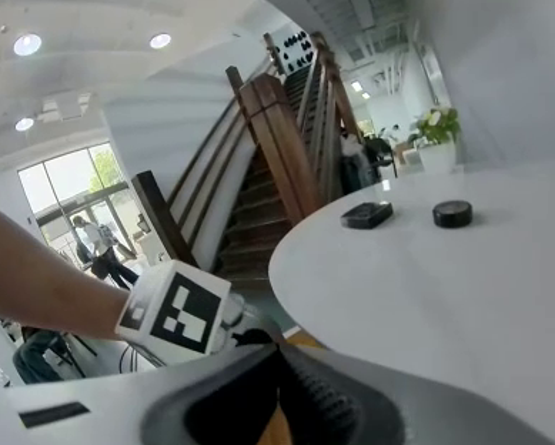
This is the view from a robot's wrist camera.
**Please report the distance between the lens and the spot at pixel column 216, row 47. [millimeters] Answer in a sentence.**
In this image, the depth of the spot at pixel column 216, row 47 is roughly 2899 millimeters.

**Depth estimate for the spot at pixel column 364, row 154, please. [millimeters] Answer in a sentence.**
From where the picture was taken, the spot at pixel column 364, row 154 is about 2300 millimeters away.

**Checking: how far is the spot at pixel column 284, row 120 from my camera right now? [millimeters] Answer in a sentence.**
From where the picture was taken, the spot at pixel column 284, row 120 is about 931 millimeters away.

**Tell me the distance from the viewpoint to the spot at pixel column 119, row 325. [millimeters] Answer in a sentence.**
Along the camera's viewing axis, the spot at pixel column 119, row 325 is 150 millimeters out.

**How far do you reckon the spot at pixel column 393, row 377 is from the spot at pixel column 364, row 154? [millimeters] Answer in a sentence.**
Between the spot at pixel column 393, row 377 and the spot at pixel column 364, row 154, the distance is 2569 millimeters.

**how much deeper in the frame is the spot at pixel column 267, row 103 than the spot at pixel column 154, row 353
[millimeters] Answer in a sentence.**
The additional distance from the camera to the spot at pixel column 267, row 103, beyond the spot at pixel column 154, row 353, is 791 millimeters.

**What is the distance between the camera and the spot at pixel column 393, row 377? [millimeters] Answer in a sentence.**
Along the camera's viewing axis, the spot at pixel column 393, row 377 is 61 millimeters out.

